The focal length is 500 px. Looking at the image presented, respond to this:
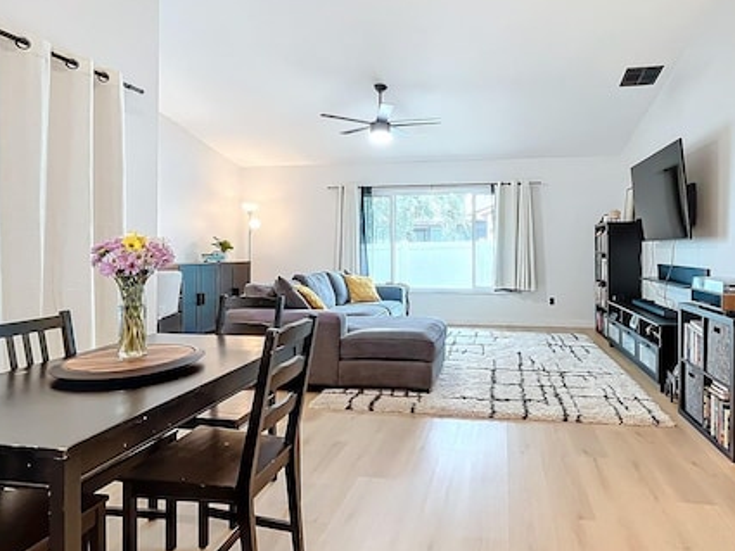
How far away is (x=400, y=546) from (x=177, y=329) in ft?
17.0

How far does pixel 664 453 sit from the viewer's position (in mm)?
2529

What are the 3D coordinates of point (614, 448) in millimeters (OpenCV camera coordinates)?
(1365, 951, 2618)

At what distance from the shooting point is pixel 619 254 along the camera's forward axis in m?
5.41

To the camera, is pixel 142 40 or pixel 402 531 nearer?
pixel 402 531

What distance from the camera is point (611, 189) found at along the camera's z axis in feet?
21.6

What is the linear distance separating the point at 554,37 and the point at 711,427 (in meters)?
3.18

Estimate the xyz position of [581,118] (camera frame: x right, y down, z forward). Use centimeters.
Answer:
(251, -183, 551)

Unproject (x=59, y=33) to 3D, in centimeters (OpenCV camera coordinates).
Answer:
(-140, -112, 248)

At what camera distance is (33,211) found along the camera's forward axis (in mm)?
2287

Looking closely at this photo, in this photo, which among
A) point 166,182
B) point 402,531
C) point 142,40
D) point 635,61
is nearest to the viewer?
point 402,531

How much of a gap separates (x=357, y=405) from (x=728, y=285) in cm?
241

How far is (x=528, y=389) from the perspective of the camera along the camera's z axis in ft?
12.1

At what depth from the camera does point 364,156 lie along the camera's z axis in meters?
7.21

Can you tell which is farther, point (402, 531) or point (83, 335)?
point (83, 335)

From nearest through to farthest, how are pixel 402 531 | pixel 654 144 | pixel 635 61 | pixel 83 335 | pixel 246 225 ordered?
pixel 402 531, pixel 83 335, pixel 635 61, pixel 654 144, pixel 246 225

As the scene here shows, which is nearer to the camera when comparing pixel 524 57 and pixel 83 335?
pixel 83 335

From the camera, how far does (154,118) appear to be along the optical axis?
3251mm

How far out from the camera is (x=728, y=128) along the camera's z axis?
333 cm

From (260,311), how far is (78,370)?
2.66 meters

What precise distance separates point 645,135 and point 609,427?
3847 mm

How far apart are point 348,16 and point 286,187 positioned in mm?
4261

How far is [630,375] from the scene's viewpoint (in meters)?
4.08
